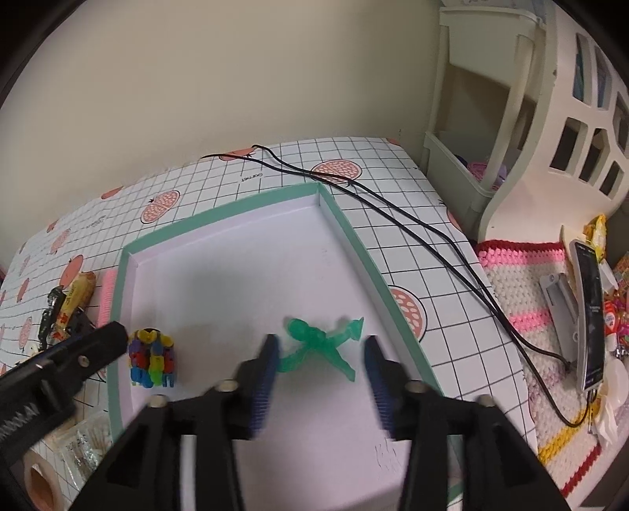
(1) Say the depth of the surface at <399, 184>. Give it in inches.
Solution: Roughly 11.2 in.
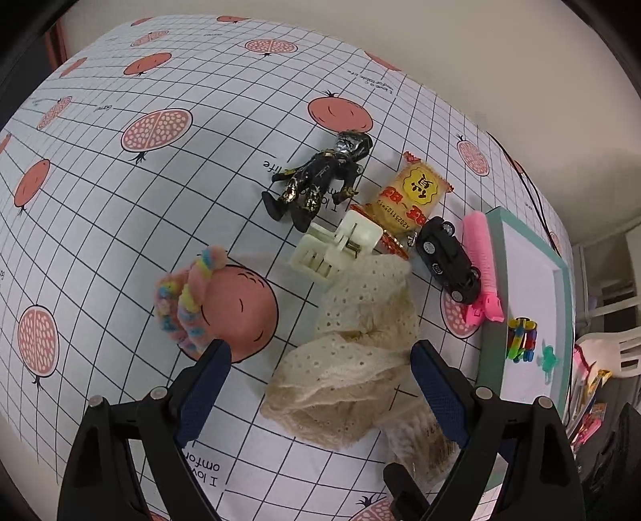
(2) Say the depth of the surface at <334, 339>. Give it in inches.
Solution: Roughly 4.5 in.
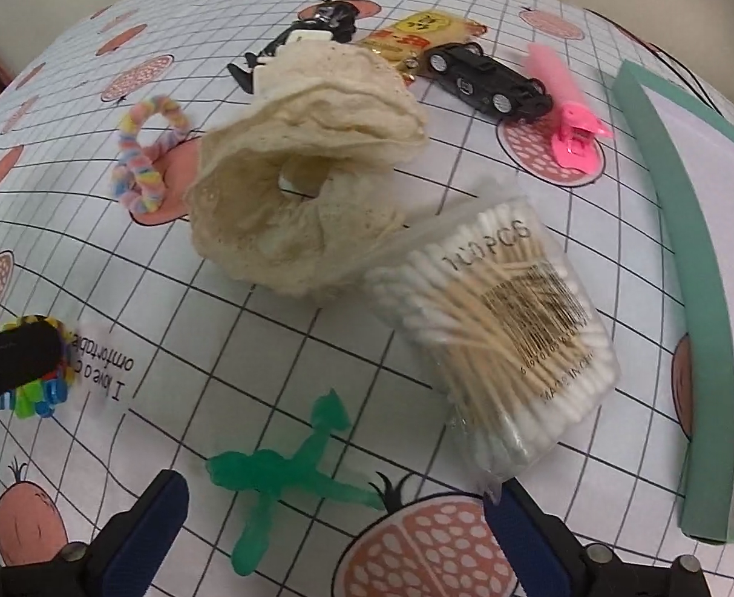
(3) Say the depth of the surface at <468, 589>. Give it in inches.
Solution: Roughly 3.8 in.
